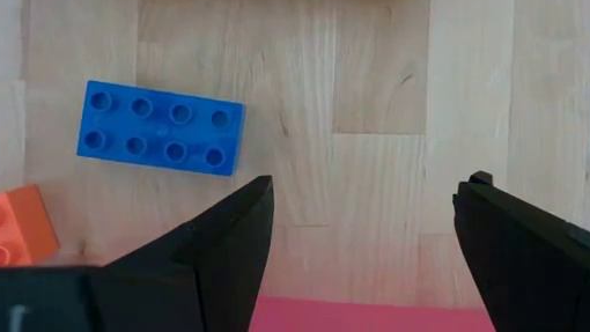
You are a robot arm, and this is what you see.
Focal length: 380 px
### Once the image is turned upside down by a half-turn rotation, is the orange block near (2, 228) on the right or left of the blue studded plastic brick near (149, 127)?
right

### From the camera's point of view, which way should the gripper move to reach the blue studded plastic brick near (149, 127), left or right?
left

